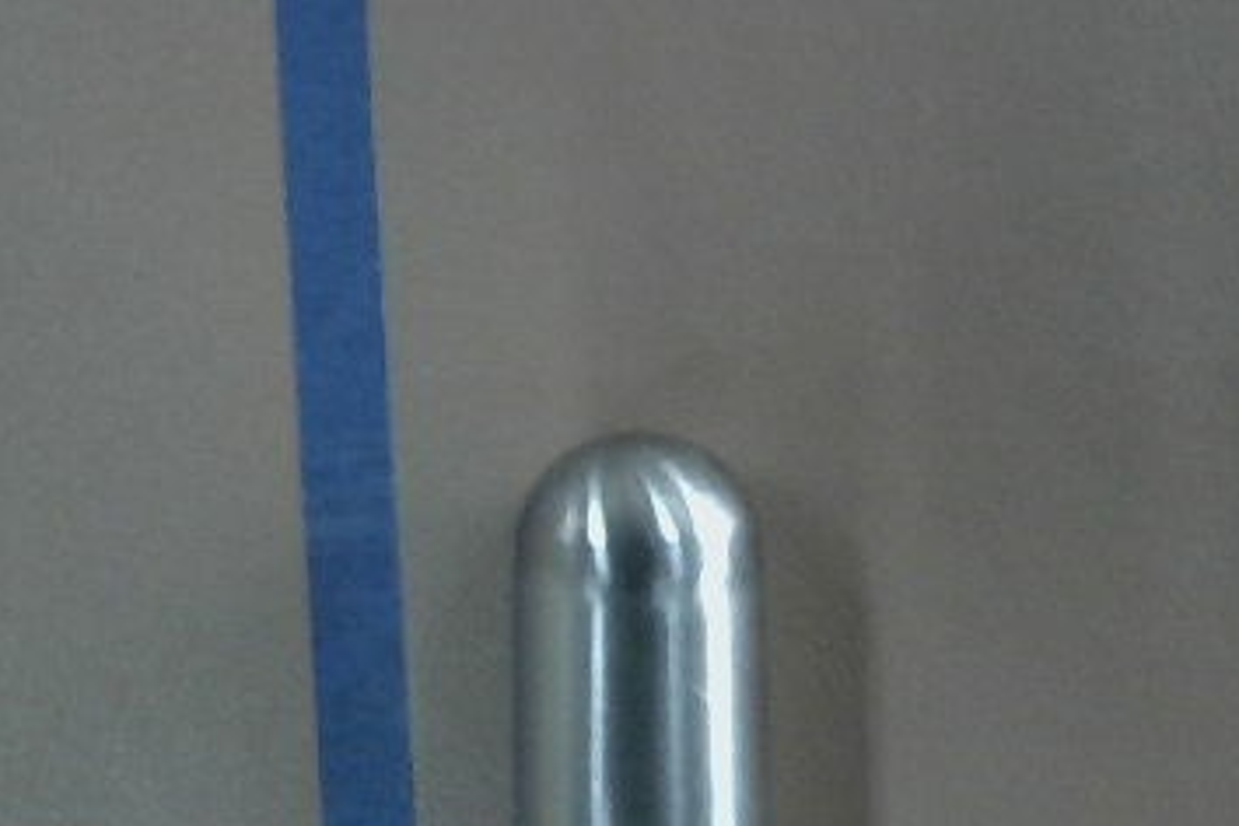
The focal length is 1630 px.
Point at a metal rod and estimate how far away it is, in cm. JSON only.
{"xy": [638, 540], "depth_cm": 15.5}
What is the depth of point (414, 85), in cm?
17.0
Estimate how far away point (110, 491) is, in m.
0.171
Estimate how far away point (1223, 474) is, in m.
0.165
